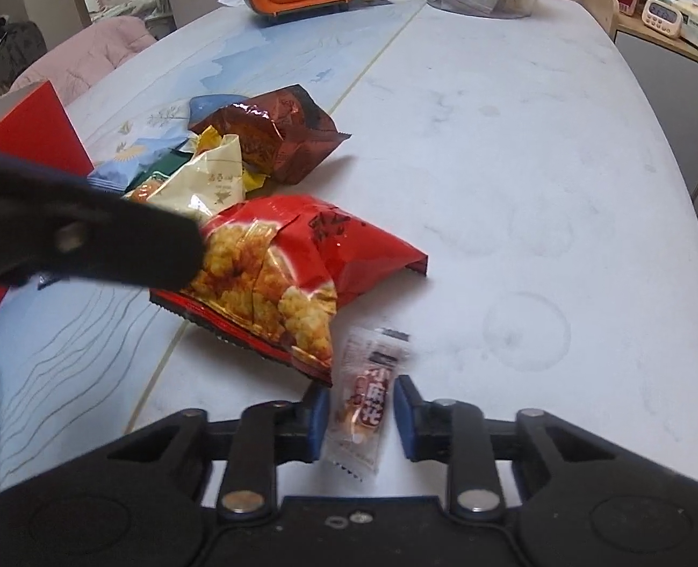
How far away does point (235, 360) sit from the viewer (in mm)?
189

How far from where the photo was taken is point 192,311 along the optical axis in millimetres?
166

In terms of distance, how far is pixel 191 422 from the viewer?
3.34 inches

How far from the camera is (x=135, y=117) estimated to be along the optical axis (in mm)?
384

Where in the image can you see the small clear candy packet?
(366, 400)

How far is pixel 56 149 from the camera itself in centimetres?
27.0

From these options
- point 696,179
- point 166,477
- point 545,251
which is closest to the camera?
point 166,477

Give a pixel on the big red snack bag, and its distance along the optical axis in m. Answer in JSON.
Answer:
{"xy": [285, 271], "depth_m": 0.145}

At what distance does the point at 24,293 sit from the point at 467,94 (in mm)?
415

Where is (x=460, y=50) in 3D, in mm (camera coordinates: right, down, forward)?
(129, -277, 403)

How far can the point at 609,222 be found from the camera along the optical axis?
8.62 inches

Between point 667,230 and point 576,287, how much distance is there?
0.345ft

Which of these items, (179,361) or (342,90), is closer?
(179,361)

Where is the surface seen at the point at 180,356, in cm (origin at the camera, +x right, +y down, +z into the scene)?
(-8.8, 3.7, 19.3)

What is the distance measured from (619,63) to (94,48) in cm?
125.2

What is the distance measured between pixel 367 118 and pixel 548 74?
22.5cm

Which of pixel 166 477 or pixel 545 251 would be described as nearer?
pixel 166 477

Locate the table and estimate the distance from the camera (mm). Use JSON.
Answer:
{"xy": [532, 169], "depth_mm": 256}

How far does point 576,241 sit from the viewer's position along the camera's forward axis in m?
0.21

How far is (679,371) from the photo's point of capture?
15.3 cm
